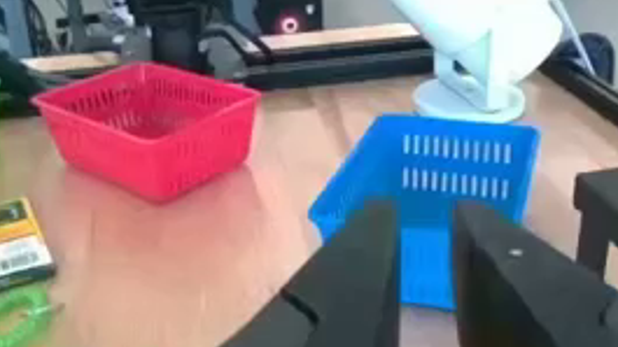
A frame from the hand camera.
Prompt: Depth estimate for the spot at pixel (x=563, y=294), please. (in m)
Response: 0.075 m

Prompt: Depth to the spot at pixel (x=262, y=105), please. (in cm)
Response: 72.1 cm

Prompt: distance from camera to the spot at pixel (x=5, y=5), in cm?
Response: 206.1 cm

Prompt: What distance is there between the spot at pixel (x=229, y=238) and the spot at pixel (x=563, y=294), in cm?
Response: 44.5 cm

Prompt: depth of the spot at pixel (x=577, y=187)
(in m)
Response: 0.237 m

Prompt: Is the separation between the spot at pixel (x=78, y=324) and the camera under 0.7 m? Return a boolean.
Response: true

